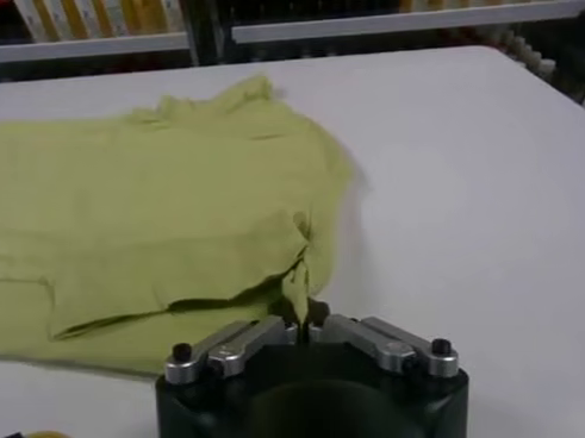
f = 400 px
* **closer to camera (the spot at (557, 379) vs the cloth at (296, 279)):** The spot at (557, 379).
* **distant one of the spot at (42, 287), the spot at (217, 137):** The spot at (217, 137).
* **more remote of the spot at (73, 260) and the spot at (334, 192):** The spot at (334, 192).
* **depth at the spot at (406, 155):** 36.9 cm.
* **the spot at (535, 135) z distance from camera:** 38.3 cm.
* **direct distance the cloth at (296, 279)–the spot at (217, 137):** 21.0 cm.
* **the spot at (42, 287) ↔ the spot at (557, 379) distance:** 30.6 cm.
